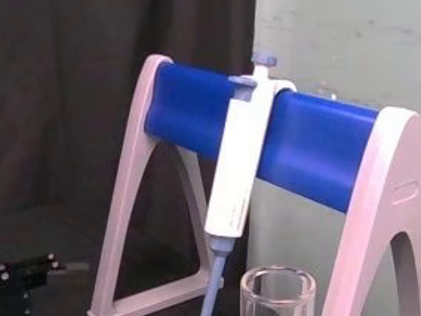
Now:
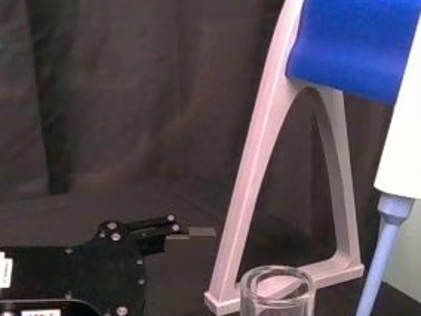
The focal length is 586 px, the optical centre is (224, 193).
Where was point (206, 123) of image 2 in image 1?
[88, 154]
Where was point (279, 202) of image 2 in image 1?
[159, 220]
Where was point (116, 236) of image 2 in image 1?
[5, 276]
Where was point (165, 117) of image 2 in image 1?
[49, 151]
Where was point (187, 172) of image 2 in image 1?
[73, 199]
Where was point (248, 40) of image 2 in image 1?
[123, 80]
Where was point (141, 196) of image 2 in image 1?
[30, 224]
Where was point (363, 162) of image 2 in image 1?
hidden
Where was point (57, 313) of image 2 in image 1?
out of view
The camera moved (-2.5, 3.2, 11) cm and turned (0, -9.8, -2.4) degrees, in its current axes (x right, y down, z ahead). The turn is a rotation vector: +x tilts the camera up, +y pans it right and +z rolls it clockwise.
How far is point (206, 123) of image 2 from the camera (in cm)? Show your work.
Same point in image 1: (88, 154)
Lens distortion: small
Without the rotation = (88, 154) rotated by (0, 9.8, 2.4) degrees = (192, 151)
Parallax in y = 151 - 123 = 28 px
Pixels from centre = 151 - 193 = -42 px
Depth = (focal length * move down - pixels from centre * move ahead) / parallax = (586 * 3.2 - (-42) * 11) / 28 = (1875.2 - (-462)) / 28 = 2337.2 / 28 = 83.5 cm
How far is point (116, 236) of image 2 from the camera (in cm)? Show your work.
Same point in image 1: (5, 276)
Lens distortion: small
Without the rotation = (5, 276) rotated by (0, 9.8, 2.4) degrees = (110, 265)
Parallax in y = 265 - 236 = 29 px
Pixels from centre = 265 - 193 = 72 px
Depth = (focal length * move down - pixels from centre * move ahead) / parallax = (586 * 3.2 - 72 * 11) / 29 = (1875.2 - 792) / 29 = 1083.2 / 29 = 37.4 cm
